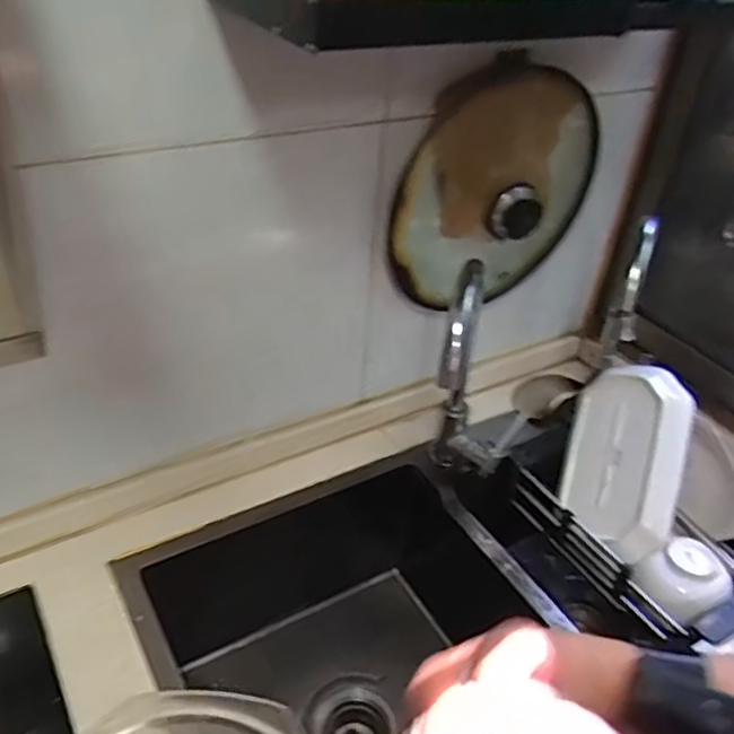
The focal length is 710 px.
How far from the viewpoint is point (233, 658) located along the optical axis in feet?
3.055

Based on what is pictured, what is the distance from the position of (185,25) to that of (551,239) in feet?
1.946

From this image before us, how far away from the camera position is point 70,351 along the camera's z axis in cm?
74.6

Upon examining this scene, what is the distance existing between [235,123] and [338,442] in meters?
0.462

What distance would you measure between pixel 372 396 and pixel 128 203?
423 millimetres

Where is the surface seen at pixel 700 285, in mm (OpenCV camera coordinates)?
(537, -132, 1147)

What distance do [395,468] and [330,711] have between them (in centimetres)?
31.5

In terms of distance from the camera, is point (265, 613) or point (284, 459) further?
point (265, 613)

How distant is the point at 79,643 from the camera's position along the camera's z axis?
2.362 feet

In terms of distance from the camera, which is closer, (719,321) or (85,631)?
(85,631)

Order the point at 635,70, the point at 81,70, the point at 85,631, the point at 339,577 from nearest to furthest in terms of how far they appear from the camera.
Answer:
the point at 81,70
the point at 85,631
the point at 635,70
the point at 339,577

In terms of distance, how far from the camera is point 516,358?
3.827 ft

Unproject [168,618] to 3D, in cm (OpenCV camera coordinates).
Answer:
(-31.2, 39.6, 112.2)

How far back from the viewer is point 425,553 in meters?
0.978

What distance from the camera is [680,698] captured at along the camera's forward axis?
1.085 feet

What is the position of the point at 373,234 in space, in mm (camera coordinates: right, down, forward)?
(7, -160, 857)

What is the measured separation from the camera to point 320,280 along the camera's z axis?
2.894 ft

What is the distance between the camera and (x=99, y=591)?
769 mm

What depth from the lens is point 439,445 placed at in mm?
960

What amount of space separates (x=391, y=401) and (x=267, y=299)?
234mm

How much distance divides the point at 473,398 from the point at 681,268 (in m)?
0.422

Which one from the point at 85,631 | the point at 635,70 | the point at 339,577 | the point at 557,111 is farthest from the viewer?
the point at 339,577

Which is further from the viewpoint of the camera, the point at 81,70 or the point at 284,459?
the point at 284,459
